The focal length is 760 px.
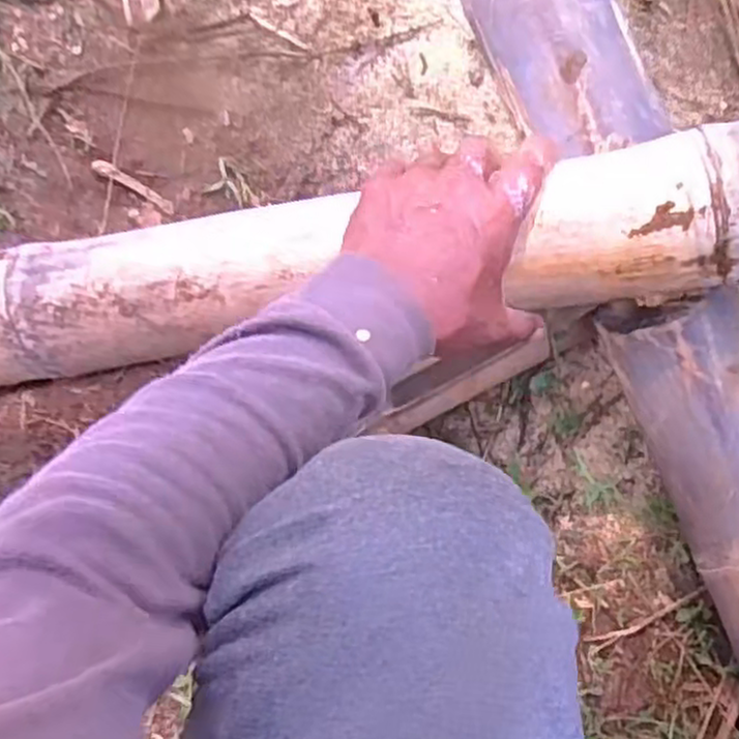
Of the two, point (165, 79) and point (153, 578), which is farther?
point (165, 79)

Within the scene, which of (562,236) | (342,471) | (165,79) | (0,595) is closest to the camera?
(0,595)

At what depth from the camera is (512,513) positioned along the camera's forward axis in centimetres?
28.6

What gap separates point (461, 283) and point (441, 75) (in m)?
0.387

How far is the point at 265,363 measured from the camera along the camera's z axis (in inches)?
14.50

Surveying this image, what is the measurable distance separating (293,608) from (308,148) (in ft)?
1.847

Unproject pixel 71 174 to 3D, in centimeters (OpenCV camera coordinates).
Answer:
(-26.9, -17.0, 81.7)

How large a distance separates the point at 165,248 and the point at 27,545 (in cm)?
28.0

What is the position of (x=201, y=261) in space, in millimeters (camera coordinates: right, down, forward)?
(-98, -60, 511)

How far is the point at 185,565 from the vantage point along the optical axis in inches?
12.41

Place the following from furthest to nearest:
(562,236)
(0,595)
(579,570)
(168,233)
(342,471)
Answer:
1. (579,570)
2. (168,233)
3. (562,236)
4. (342,471)
5. (0,595)

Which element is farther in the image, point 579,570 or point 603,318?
point 579,570

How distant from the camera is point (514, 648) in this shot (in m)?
0.274

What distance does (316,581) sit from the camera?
0.270 metres

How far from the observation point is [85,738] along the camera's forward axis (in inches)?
9.09

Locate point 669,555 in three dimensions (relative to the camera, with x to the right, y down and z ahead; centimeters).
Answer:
(24.1, 14.8, 56.8)

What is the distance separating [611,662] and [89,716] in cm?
45.1

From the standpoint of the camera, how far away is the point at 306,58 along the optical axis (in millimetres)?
787

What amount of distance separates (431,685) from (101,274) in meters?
0.368

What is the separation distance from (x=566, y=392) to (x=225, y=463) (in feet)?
1.213

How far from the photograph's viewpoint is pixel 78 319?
1.767 ft

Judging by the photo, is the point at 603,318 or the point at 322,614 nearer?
the point at 322,614

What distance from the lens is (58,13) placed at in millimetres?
867
